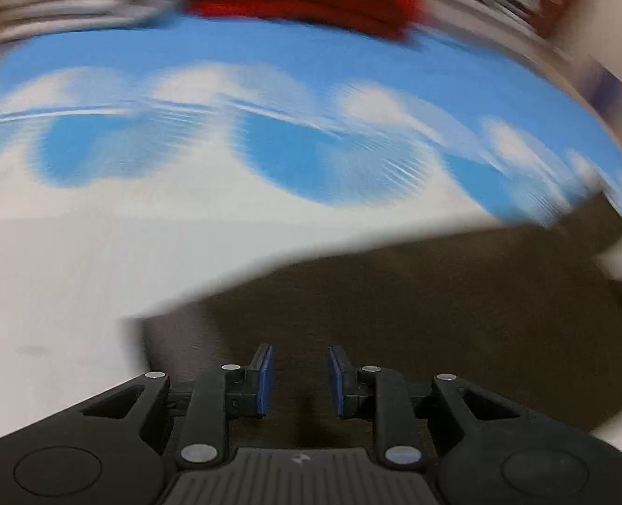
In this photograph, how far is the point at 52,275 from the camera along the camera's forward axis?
26.1 centimetres

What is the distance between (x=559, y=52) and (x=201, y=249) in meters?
1.797

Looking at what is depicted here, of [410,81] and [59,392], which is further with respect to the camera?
[410,81]

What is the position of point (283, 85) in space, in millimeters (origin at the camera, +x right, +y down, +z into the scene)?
(-42, -265, 503)

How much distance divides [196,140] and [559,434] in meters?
0.429

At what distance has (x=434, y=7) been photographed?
105.1cm

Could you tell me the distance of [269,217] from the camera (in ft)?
1.148

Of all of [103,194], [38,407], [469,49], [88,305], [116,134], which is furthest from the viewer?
[469,49]

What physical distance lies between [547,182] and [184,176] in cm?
62.4

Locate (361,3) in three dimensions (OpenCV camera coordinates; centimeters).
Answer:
(11.9, -58.0, 64.6)

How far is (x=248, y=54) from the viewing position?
54.9 centimetres

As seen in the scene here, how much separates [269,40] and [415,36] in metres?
0.483

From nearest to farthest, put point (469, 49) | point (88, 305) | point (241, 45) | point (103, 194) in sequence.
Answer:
point (88, 305) → point (103, 194) → point (241, 45) → point (469, 49)

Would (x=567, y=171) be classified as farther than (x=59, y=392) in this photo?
Yes

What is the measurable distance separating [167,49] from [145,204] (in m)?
0.393

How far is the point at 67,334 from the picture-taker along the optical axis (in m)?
0.237

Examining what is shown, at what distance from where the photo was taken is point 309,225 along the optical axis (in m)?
0.354

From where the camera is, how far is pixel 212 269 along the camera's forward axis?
30.3cm

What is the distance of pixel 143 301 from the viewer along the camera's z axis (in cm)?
27.1

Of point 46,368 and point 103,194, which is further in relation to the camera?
point 103,194

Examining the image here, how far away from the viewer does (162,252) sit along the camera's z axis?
30.0 centimetres

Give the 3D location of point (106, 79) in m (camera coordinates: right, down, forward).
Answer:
(-0.331, -0.287, 0.443)

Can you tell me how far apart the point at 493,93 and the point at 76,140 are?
34.74 inches
